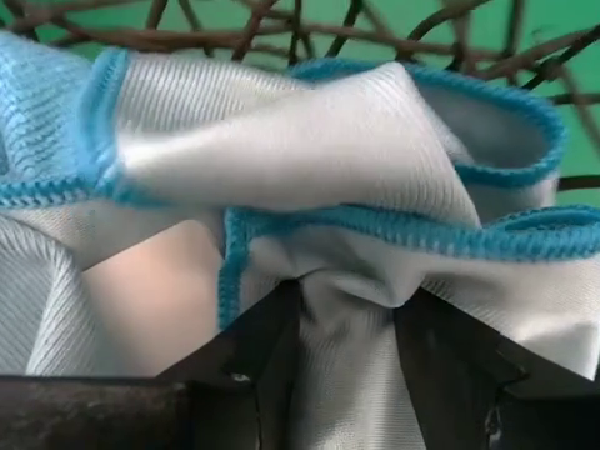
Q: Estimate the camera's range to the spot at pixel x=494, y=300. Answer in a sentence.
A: Along the camera's viewing axis, the spot at pixel x=494, y=300 is 0.084 m out.
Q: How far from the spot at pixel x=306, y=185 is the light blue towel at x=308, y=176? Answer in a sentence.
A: The light blue towel at x=308, y=176 and the spot at pixel x=306, y=185 sit about 0.002 m from each other.
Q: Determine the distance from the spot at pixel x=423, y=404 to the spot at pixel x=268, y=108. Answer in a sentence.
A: Going straight from the spot at pixel x=423, y=404 to the spot at pixel x=268, y=108 covers 0.067 m.
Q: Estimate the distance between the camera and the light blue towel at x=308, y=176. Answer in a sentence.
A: The distance between the lens and the light blue towel at x=308, y=176 is 0.075 m.
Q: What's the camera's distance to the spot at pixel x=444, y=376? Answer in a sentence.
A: The camera sees the spot at pixel x=444, y=376 at a depth of 0.072 m.
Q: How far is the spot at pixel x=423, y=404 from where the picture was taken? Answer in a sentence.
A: The spot at pixel x=423, y=404 has a depth from the camera of 0.082 m.
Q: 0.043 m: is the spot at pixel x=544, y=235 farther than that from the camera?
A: yes
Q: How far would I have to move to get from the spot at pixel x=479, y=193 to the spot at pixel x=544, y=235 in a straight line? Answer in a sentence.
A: Taking depth into account, the spot at pixel x=479, y=193 and the spot at pixel x=544, y=235 are 0.016 m apart.
